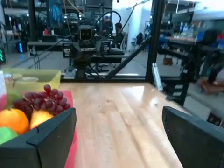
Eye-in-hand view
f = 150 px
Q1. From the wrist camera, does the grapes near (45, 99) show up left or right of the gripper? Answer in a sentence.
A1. Relative to the gripper, the grapes near (45, 99) is on the left.

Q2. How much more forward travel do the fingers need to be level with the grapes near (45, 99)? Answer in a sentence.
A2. The axial distance from the jaws to the grapes near (45, 99) is 9.4 inches.

